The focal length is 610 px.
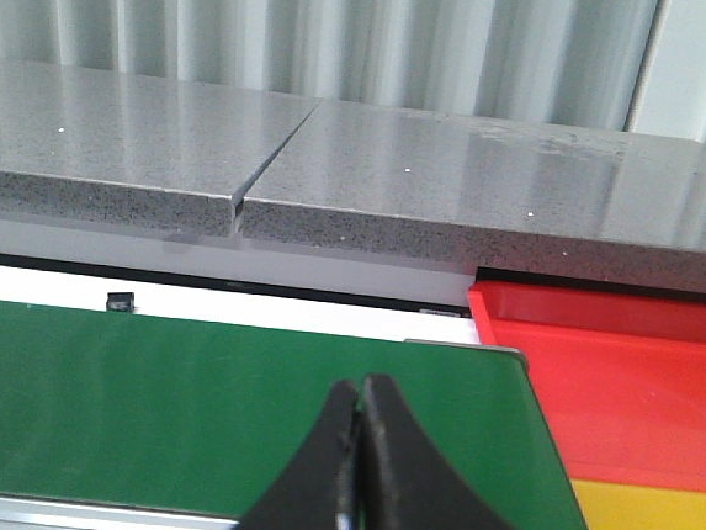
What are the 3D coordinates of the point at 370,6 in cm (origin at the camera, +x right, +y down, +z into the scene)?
(2.8, -41.6, 98.0)

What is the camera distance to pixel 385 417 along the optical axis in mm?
95

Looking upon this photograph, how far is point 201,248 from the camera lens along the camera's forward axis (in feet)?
1.86

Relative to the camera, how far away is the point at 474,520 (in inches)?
2.72

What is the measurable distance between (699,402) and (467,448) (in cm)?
27.3

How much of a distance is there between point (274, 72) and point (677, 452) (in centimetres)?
81.4

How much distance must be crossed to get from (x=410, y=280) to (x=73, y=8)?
0.77 metres

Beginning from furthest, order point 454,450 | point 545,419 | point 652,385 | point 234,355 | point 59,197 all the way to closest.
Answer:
point 59,197, point 652,385, point 234,355, point 545,419, point 454,450

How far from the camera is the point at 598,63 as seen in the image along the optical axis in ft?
3.24

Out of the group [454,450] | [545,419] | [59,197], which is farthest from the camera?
[59,197]

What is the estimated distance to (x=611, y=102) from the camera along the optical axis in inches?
39.88

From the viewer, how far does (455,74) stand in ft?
3.29

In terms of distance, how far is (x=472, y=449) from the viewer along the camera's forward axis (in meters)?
0.30

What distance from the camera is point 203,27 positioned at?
985 millimetres

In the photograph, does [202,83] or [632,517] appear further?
[202,83]

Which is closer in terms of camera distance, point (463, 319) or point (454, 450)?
point (454, 450)

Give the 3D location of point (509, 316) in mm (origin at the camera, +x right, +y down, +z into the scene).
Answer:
(145, 47, 561)

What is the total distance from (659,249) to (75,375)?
455 millimetres

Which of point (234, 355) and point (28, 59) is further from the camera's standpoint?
point (28, 59)

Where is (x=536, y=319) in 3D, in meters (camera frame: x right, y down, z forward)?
(0.169, 0.050, 0.560)

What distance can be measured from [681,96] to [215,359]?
94.6cm

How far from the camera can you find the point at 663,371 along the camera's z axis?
50.8cm
